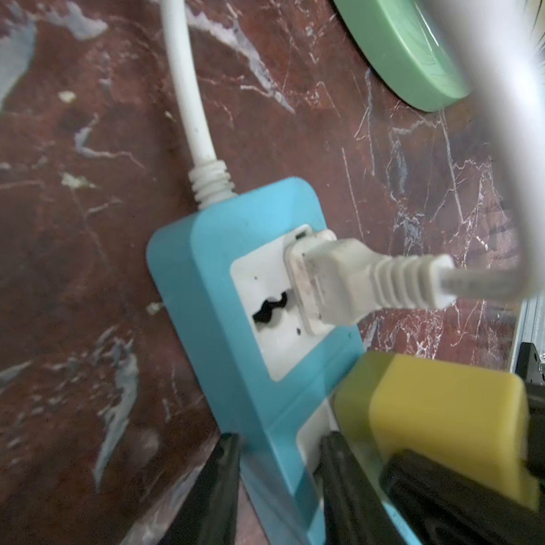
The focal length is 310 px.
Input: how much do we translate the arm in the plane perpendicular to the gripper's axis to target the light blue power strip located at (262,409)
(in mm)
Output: 4 mm to the left / 20 mm up
